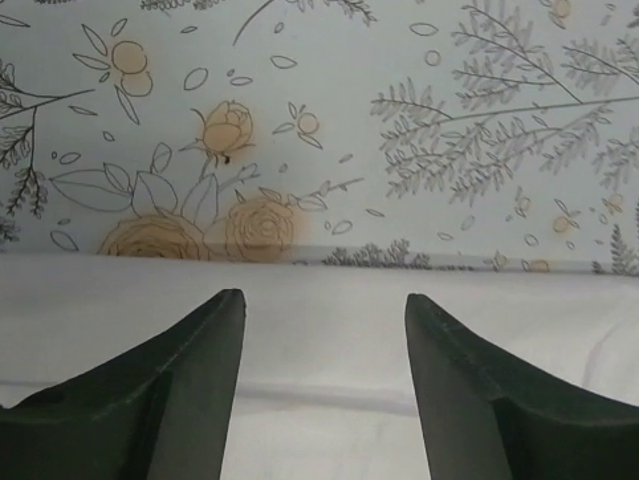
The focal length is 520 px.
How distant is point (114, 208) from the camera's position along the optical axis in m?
0.179

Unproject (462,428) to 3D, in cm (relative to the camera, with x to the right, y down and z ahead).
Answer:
(2.4, 3.1, 8.5)

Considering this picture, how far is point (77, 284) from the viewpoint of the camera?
183 mm

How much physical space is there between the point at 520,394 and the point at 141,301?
0.150 m

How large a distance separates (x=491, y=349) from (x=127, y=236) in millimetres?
133

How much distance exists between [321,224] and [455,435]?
0.125 m

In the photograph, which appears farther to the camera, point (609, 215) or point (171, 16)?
point (609, 215)

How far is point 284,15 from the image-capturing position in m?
0.176

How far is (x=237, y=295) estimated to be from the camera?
0.140 m

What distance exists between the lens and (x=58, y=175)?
0.170 metres

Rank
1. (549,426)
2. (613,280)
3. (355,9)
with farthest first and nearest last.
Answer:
(613,280), (355,9), (549,426)

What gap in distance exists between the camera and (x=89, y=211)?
177mm

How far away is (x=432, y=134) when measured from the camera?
209 mm

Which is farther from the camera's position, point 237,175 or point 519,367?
point 237,175

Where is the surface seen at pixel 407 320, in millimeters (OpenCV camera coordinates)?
(24, 22, 142)

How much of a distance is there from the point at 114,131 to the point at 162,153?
0.054 ft

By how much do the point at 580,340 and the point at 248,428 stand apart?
172 millimetres

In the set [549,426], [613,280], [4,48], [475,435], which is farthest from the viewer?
[613,280]

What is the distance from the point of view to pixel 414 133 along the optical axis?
206 mm

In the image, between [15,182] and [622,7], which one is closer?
[15,182]

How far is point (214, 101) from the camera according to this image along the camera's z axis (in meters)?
0.178

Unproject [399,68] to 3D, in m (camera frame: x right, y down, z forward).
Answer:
(0.030, -0.065, 0.196)

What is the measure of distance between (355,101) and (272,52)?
3.6 cm
